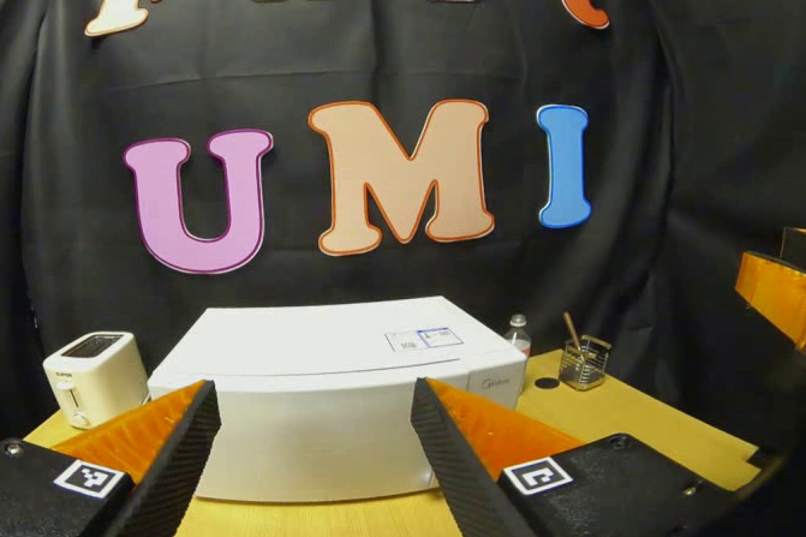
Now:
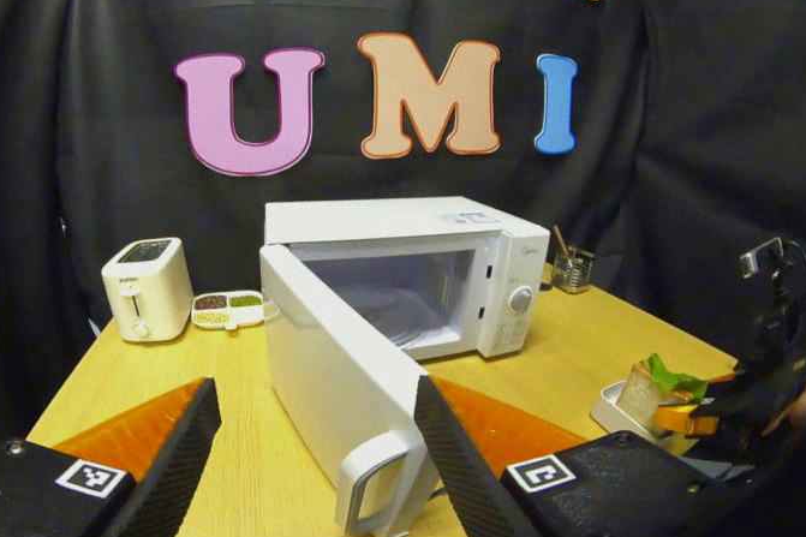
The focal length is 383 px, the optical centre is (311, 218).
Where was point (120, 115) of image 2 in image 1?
[75, 204]
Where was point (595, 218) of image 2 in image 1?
[617, 293]
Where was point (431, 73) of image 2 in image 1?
[402, 147]
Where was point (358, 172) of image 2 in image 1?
[322, 268]
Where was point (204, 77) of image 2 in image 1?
[151, 165]
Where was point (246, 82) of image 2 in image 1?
[193, 170]
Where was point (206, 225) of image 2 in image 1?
[166, 320]
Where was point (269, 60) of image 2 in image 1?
[214, 145]
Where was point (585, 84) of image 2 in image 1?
[599, 135]
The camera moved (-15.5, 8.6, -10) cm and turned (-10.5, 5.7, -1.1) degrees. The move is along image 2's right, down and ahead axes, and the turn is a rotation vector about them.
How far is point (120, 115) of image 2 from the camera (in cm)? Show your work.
Match in image 1: (75, 204)
Lens distortion: too large to triangulate
Depth ≈ 74.0 cm
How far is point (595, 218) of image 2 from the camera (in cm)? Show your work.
Match in image 1: (617, 293)
Lens distortion: too large to triangulate
Depth ≈ 89.4 cm
